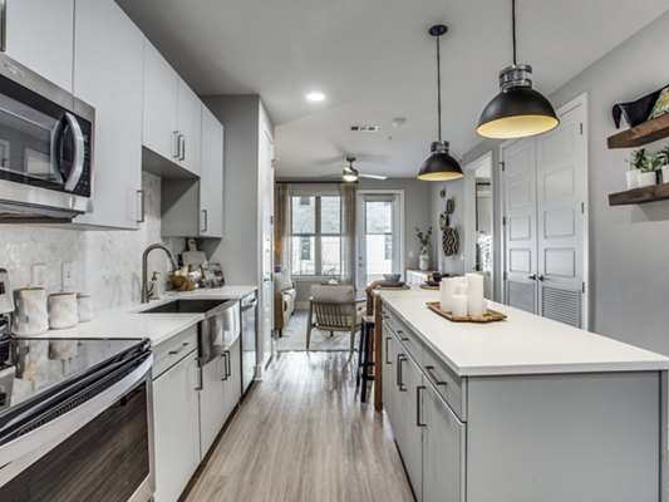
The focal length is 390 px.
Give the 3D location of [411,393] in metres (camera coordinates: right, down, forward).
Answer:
(0.36, 0.68, 1.86)

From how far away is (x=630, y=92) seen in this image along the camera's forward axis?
8.82 feet

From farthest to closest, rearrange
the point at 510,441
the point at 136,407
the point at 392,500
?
the point at 392,500
the point at 136,407
the point at 510,441

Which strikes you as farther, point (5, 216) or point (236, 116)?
point (236, 116)

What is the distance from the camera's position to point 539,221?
3854 mm

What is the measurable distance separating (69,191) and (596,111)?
11.6ft

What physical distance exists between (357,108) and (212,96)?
1.43 meters

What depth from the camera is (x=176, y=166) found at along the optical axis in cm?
266

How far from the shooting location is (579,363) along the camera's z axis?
119cm

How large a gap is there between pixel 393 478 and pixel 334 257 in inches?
234

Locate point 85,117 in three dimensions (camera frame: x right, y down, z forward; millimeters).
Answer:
(-965, -519, 1524)

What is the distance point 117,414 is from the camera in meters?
1.28

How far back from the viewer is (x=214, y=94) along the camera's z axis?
3.70m

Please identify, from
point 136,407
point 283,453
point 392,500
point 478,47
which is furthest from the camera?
point 478,47

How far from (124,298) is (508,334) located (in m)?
2.24

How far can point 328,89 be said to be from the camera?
357cm

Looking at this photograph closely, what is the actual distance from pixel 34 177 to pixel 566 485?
1.91 meters

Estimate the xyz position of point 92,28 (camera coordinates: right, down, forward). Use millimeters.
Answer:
(-1010, -929, 1636)

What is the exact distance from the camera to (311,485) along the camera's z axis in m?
2.06

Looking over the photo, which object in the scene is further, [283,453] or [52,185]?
[283,453]

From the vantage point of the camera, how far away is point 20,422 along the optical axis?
87 centimetres

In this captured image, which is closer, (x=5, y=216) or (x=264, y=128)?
(x=5, y=216)

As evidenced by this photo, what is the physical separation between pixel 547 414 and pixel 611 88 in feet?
9.06
